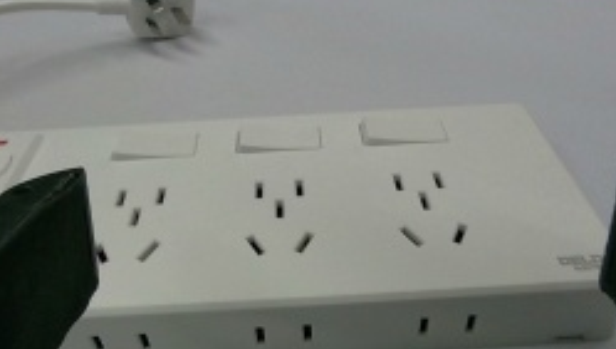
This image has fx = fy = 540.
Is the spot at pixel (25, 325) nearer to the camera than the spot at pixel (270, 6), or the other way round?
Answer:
Pretty sure it's the spot at pixel (25, 325).
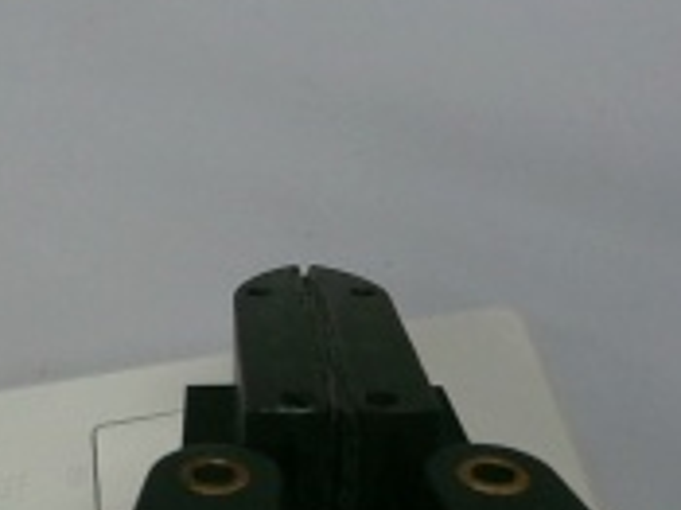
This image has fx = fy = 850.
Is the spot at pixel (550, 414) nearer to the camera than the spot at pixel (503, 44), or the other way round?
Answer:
Pretty sure it's the spot at pixel (550, 414).
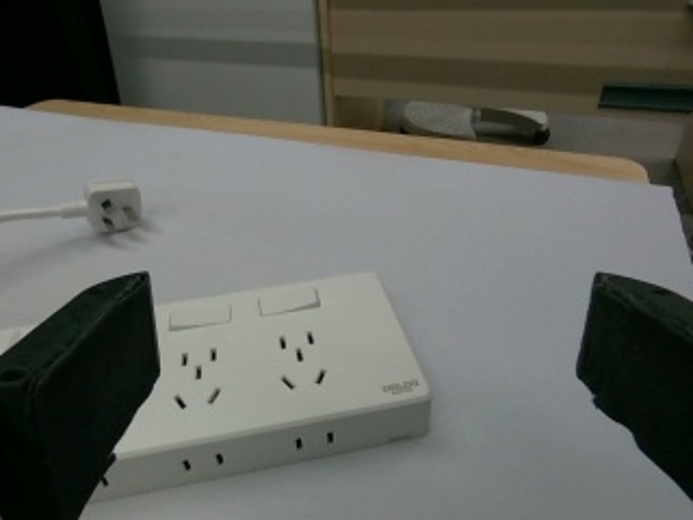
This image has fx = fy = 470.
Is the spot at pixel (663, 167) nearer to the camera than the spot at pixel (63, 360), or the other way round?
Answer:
Pretty sure it's the spot at pixel (63, 360).
